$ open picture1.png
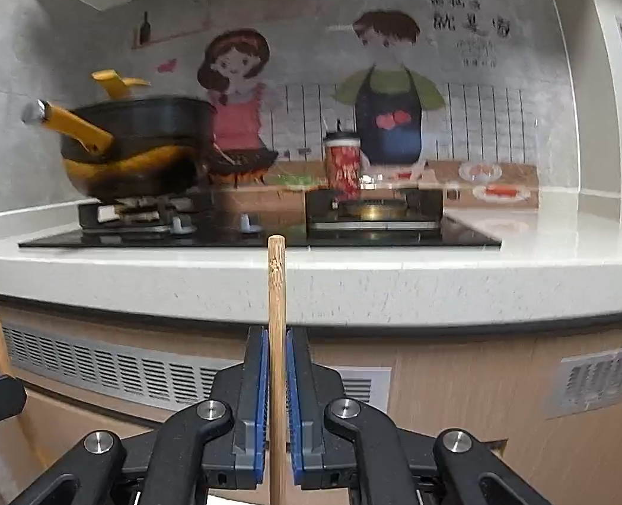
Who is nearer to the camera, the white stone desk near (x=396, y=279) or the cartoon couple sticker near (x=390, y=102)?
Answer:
The white stone desk.
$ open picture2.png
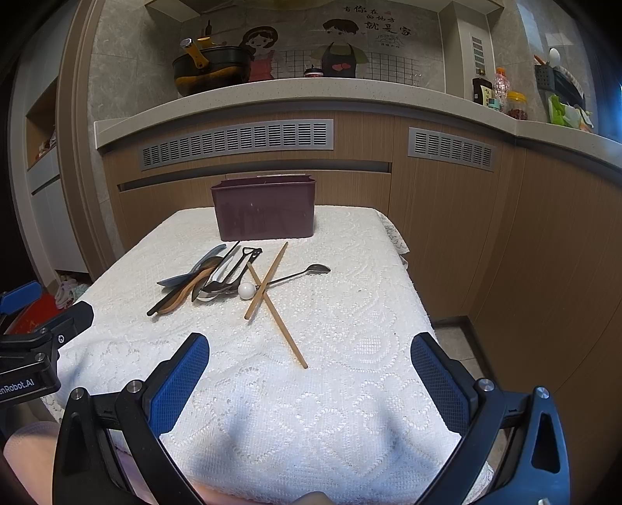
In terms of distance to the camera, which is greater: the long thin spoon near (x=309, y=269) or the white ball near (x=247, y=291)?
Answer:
The long thin spoon.
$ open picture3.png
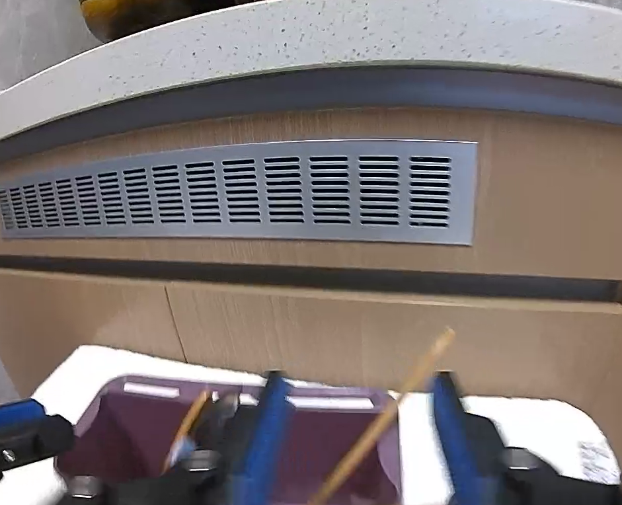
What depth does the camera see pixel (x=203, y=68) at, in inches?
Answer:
About 10.7 inches.
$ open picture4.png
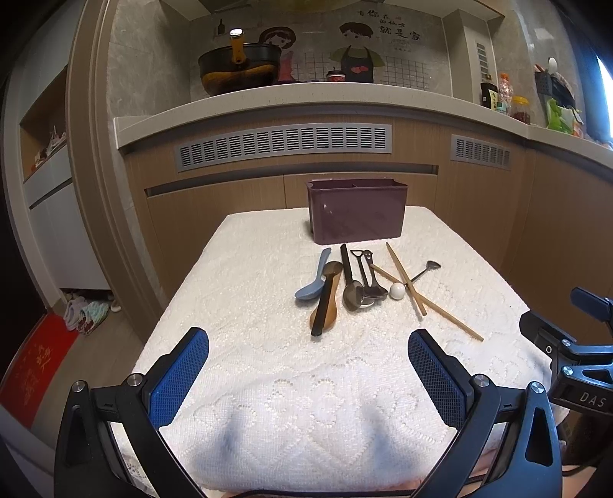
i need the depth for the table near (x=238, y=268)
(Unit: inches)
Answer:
About 14.9 inches.
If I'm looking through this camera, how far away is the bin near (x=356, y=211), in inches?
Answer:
About 15.8 inches.
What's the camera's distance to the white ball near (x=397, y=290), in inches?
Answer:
About 11.3 inches.
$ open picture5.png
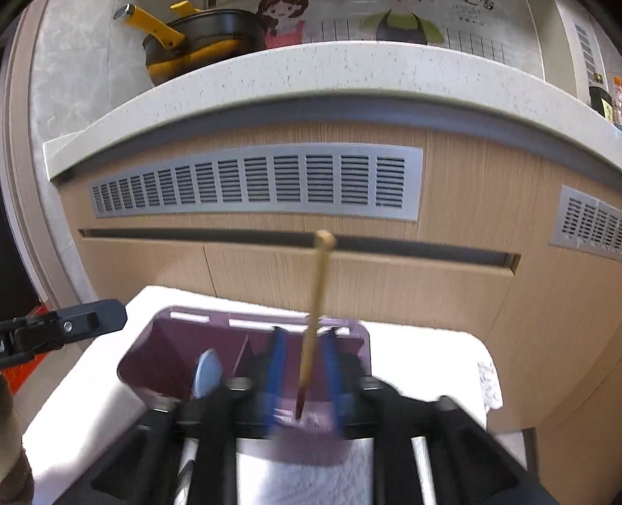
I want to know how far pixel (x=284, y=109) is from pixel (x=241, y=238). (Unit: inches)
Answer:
About 7.1 inches.
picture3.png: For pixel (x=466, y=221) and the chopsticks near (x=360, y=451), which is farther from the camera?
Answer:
Pixel (x=466, y=221).
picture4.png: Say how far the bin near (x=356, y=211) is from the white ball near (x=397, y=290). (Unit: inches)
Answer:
About 6.8 inches.
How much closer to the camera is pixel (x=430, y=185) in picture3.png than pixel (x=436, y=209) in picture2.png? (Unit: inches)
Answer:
12.1 inches.
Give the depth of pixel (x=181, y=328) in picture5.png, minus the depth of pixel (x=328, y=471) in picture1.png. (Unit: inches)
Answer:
5.0 inches.
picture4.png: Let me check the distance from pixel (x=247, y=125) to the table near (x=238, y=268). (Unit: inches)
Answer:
About 14.8 inches.
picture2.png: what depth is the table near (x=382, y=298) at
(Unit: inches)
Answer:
About 11.3 inches.
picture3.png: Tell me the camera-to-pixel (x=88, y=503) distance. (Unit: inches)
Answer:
About 2.6 inches.
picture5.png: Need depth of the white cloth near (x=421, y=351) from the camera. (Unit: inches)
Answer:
About 10.8 inches.
